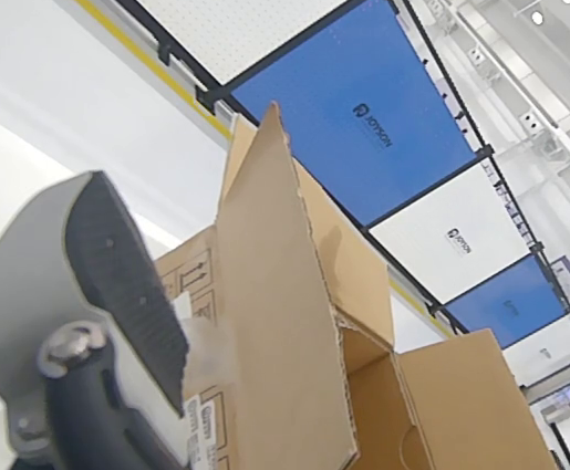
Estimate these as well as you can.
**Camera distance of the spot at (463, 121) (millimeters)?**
3104

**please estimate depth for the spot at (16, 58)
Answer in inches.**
68.4

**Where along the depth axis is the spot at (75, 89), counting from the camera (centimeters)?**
191.4

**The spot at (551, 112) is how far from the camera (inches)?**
253.5

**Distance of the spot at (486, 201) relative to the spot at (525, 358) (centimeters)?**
253.8

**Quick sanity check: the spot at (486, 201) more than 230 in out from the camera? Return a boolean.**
false

